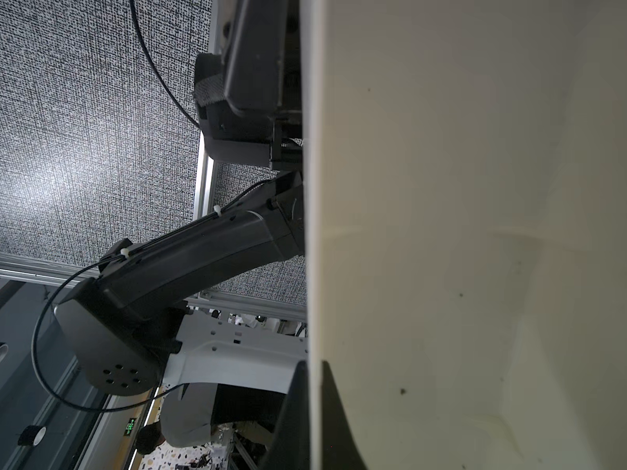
pixel (x=192, y=181)/pixel (x=220, y=138) closer to camera	pixel (x=220, y=138)
pixel (x=53, y=23) z distance from camera	39 cm
pixel (x=157, y=333) distance from lens	28 cm
depth to pixel (x=78, y=142)	48 cm
pixel (x=164, y=145) depth value	50 cm
distance from camera to pixel (x=133, y=145)	49 cm
